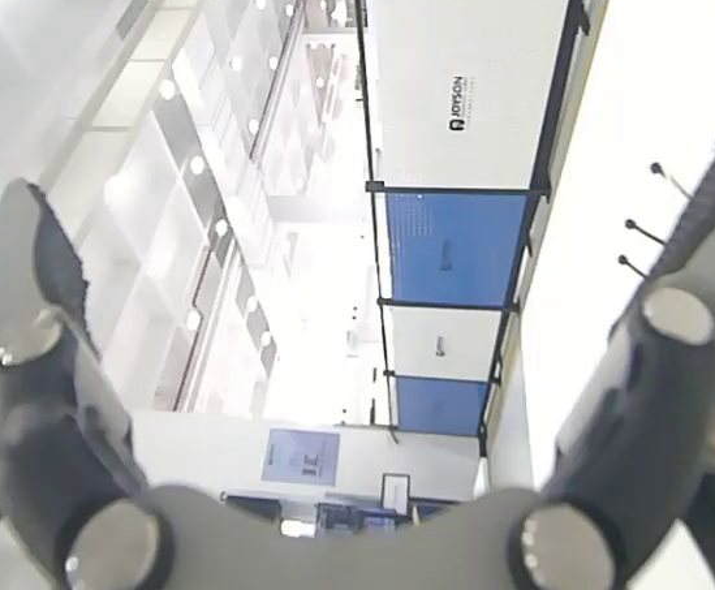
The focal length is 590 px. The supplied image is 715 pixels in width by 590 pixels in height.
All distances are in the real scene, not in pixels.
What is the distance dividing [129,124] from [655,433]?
185.64 inches

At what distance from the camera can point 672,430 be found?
72mm

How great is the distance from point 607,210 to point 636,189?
7.5cm

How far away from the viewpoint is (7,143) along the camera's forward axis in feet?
12.551

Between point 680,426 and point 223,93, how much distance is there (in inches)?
227.71

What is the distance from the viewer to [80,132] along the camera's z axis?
13.916 ft

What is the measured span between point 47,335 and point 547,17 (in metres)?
2.261

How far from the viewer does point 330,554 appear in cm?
6.6

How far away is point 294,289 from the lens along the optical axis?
20.348 ft

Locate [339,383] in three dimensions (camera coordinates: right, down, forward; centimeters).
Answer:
(-15.2, 75.1, 603.3)

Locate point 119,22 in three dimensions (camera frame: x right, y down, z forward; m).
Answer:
(-1.936, -2.203, 4.393)

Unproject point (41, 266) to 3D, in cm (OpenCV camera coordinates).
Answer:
(-5.2, -0.6, 10.2)

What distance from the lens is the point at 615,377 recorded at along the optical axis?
0.252ft

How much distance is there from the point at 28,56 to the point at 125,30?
1.038 m

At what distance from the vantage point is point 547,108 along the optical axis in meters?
2.271

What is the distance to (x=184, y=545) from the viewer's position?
6.8cm

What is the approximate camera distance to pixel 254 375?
631.9 cm

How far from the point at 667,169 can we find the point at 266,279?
5.968m
